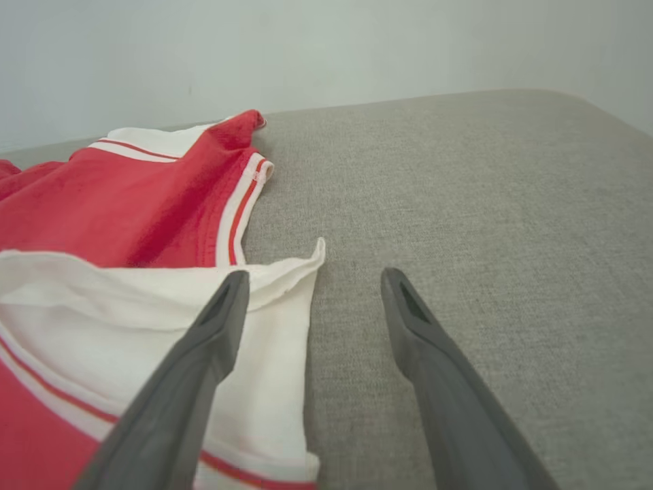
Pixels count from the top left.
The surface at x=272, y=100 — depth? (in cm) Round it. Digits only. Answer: 54
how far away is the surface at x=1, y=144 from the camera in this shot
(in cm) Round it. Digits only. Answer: 55
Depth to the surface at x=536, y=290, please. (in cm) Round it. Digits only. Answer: 15
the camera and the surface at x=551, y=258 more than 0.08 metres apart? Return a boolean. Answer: True
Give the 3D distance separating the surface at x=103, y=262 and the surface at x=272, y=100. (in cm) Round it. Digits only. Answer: 44
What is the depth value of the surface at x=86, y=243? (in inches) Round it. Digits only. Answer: 7
